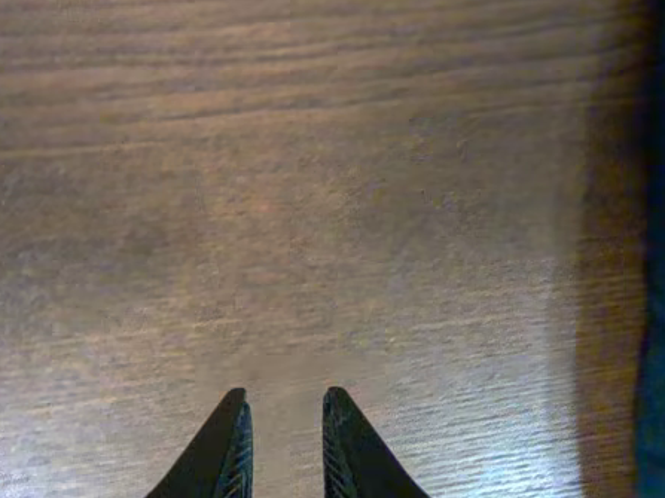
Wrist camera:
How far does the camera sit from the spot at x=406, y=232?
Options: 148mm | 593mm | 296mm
148mm

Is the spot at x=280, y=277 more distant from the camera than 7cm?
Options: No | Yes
Yes

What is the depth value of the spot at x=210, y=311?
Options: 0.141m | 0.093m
0.141m

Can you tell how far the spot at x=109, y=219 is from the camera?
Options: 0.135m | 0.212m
0.135m

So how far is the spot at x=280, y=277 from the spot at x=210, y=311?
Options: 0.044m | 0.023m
0.023m

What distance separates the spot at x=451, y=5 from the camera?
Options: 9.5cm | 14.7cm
14.7cm

